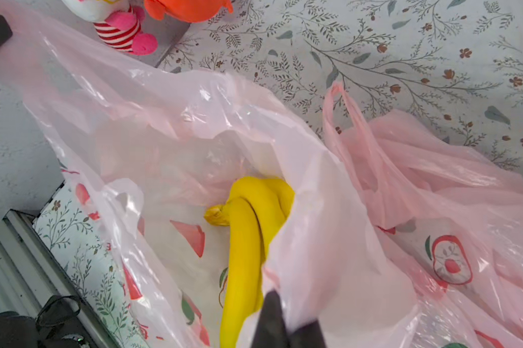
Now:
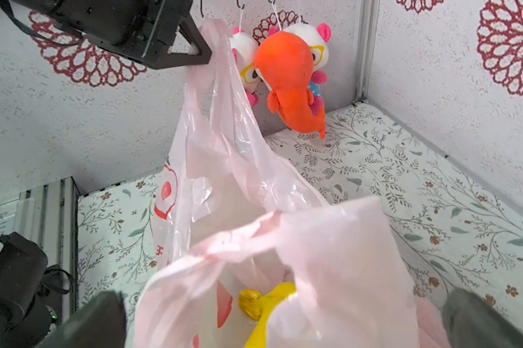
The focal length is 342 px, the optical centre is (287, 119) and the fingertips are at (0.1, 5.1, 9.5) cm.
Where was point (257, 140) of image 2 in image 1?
[146, 74]
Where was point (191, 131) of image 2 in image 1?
[60, 119]
